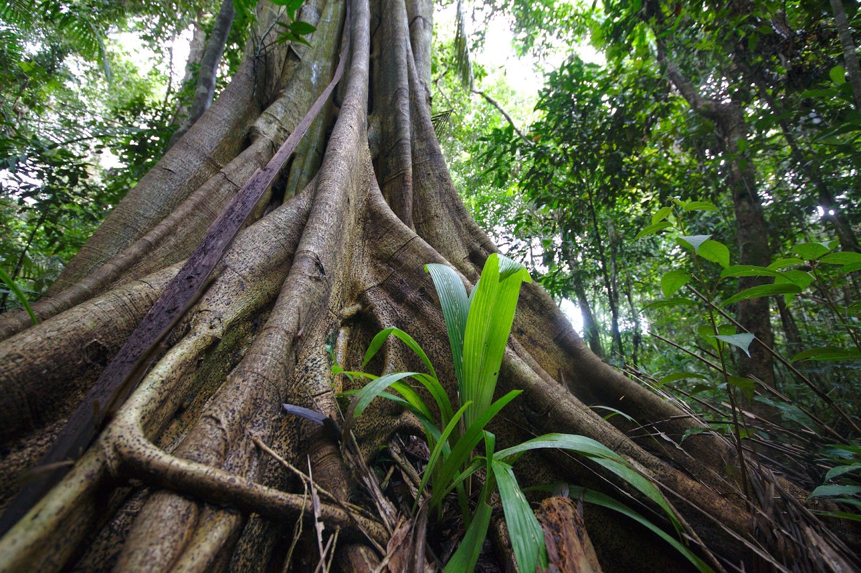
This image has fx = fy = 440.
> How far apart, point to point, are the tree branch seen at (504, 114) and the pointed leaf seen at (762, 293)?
about 3.79 m
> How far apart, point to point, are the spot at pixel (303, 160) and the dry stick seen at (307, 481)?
about 1.42 m
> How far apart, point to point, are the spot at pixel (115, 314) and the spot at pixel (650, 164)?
about 2.24 m
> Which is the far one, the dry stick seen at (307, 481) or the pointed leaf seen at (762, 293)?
the pointed leaf
